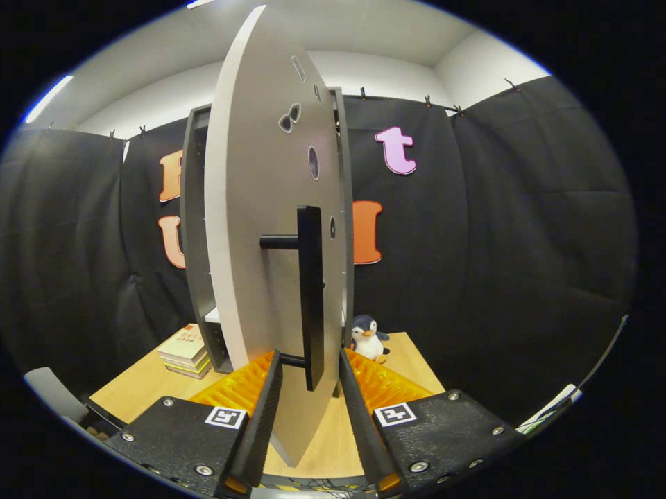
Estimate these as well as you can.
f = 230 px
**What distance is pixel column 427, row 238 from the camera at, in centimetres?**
Maybe 110.4 centimetres.

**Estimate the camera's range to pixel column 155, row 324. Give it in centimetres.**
Around 95.3 centimetres.

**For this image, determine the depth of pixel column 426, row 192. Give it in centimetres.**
Roughly 107.8 centimetres.

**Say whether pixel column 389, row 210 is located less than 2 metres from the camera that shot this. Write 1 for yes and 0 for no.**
1

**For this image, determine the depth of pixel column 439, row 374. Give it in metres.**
Looks like 1.176 metres.

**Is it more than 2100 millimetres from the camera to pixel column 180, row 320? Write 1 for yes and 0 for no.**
0

